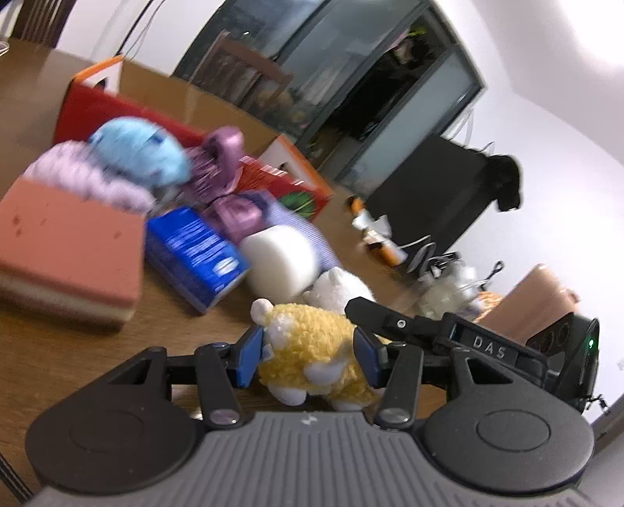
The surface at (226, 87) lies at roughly 43.8 inches from the camera.
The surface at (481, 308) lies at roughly 22.6 inches from the camera.
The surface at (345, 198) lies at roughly 31.9 inches from the camera.
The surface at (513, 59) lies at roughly 72.5 inches from the camera.
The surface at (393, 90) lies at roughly 91.2 inches from the camera.
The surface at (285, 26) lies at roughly 61.0 inches from the camera.
